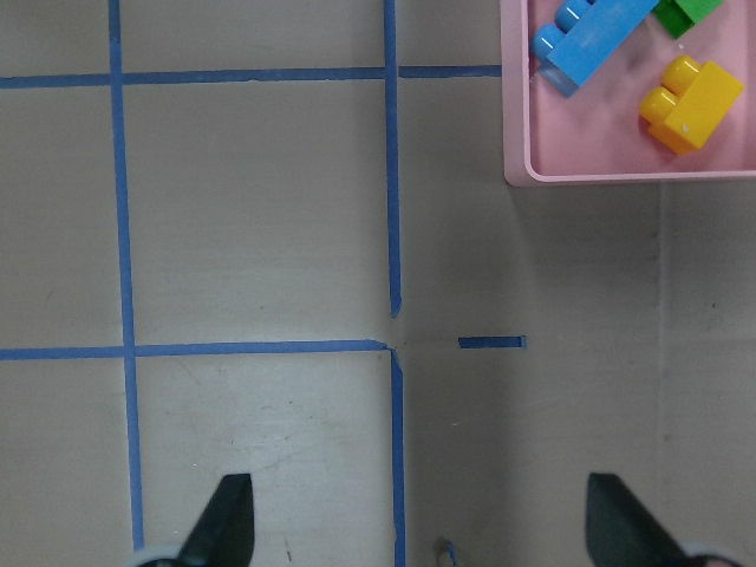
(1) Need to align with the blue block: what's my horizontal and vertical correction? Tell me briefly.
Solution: Correction is 5.5 inches right and 8.5 inches up.
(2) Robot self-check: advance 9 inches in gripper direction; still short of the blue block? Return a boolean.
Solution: True
